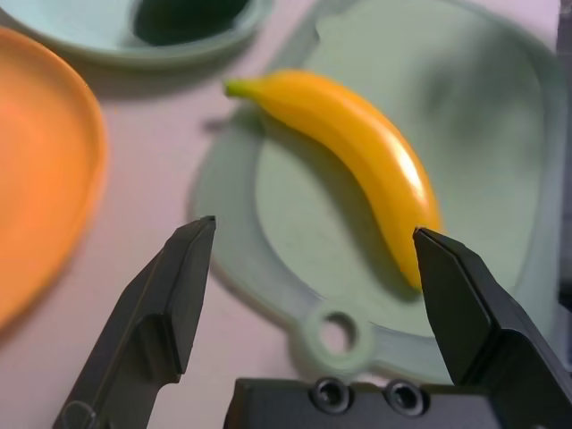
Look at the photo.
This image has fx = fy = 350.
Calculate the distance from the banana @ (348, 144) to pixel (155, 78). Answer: 13.7 centimeters
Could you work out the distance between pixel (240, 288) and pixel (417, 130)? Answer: 16.6 centimeters
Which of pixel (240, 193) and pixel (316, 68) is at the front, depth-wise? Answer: Pixel (240, 193)
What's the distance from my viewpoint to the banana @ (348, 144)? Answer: 20.7 centimeters
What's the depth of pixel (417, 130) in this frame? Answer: 24.9 centimeters
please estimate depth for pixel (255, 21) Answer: 24.7 centimeters
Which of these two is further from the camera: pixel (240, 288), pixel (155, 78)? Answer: Pixel (155, 78)
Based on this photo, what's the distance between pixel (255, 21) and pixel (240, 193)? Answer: 13.1 centimeters
